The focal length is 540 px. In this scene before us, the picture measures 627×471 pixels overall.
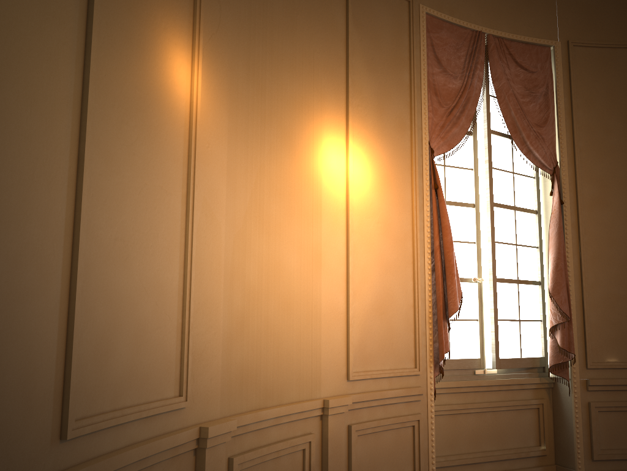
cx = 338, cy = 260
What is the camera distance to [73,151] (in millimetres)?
1580

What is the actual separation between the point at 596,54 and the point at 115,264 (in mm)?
4603

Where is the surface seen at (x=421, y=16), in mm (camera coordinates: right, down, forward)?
(639, -1873, 4180)

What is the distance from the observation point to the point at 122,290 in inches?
71.9

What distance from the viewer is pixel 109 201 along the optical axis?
1.77 meters

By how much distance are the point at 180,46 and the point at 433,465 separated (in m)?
3.05

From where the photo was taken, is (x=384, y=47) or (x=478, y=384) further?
(x=478, y=384)

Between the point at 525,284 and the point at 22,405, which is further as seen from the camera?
the point at 525,284

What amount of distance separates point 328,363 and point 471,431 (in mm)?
1675

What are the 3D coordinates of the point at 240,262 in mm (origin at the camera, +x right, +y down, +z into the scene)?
(-472, 7, 2610)

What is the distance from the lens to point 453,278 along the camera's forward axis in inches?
152

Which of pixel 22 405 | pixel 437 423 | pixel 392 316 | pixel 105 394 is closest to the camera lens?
pixel 22 405

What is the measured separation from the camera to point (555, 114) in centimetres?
471

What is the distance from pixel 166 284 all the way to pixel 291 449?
1.26 m

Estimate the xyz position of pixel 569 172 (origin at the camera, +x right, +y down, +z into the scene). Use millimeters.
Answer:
(1949, -743, 4591)

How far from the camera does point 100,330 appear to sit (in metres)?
1.70

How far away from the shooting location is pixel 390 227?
3753 millimetres

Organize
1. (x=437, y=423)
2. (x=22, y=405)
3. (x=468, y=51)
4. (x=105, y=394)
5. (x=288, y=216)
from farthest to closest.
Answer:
1. (x=468, y=51)
2. (x=437, y=423)
3. (x=288, y=216)
4. (x=105, y=394)
5. (x=22, y=405)

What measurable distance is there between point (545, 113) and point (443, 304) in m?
1.98

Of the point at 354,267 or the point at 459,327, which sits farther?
the point at 459,327

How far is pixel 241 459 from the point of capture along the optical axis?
2.49 meters

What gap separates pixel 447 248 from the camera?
3901 millimetres

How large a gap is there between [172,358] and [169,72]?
1.13m
